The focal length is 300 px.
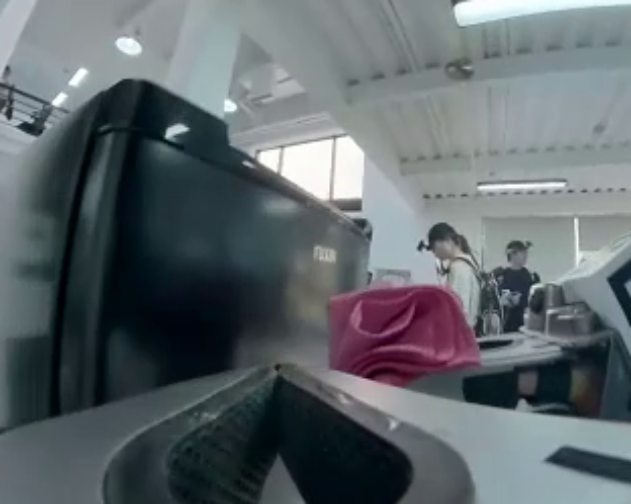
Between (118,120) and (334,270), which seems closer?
(118,120)

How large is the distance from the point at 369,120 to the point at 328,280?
3107mm

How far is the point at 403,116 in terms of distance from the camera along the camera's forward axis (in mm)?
3055

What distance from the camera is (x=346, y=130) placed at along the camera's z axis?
2875 mm

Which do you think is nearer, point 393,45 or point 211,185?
point 211,185

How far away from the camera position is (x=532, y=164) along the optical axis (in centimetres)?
338.5

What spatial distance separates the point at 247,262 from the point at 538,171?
437.8cm

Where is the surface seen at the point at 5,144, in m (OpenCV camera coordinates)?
(-5.556, -1.821, 3.654)

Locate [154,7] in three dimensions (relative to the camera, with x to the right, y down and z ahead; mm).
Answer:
(-2909, -4577, 4172)

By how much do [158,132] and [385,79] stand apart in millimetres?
2767

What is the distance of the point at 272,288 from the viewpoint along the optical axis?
0.232m

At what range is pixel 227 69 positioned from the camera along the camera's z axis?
1.270 metres

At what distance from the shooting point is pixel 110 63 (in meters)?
5.087

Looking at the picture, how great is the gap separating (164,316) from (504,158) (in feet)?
14.343

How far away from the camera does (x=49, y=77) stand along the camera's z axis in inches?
174.98

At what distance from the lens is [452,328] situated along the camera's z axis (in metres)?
0.171

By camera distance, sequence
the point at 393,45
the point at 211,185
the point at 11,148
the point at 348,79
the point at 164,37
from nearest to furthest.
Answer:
the point at 211,185 → the point at 393,45 → the point at 348,79 → the point at 11,148 → the point at 164,37

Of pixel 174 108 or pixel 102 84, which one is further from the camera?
pixel 102 84

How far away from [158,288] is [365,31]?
2438 mm

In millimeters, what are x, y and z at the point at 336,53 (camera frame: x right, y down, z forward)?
(209, -1583, 2179)

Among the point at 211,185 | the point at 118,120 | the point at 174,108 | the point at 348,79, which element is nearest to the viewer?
the point at 118,120

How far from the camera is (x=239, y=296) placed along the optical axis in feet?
0.656

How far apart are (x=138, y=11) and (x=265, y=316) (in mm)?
6942
